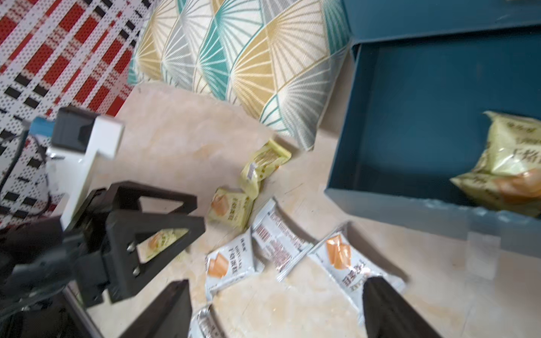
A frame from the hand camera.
Question: Give me the depth of pixel <305, 262>. Roughly is fine.
Answer: ~303 mm

Question: Give me the depth of pixel <330, 306>. Roughly is fine.
Answer: ~274 mm

Question: Give me the depth of pixel <391, 109>. Roughly is fine.
Answer: ~237 mm

Question: Give me the depth of pixel <471, 98>. Roughly is fine.
Answer: ~209 mm

Question: Give me the depth of pixel <487, 312>. Roughly is fine.
Answer: ~220 mm

